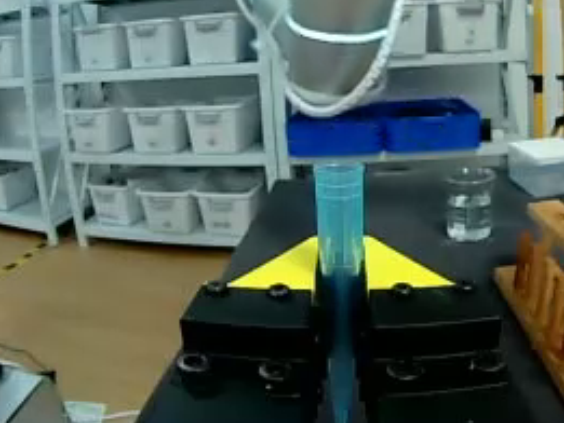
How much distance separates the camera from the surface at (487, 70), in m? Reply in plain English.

Maybe 2.23 m.

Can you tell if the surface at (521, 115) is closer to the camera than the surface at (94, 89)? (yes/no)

Yes

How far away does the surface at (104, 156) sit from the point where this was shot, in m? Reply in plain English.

2.22 m or so.

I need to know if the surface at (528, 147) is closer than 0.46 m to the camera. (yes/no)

No

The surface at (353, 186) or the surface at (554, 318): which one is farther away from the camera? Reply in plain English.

The surface at (554, 318) is the farther one.

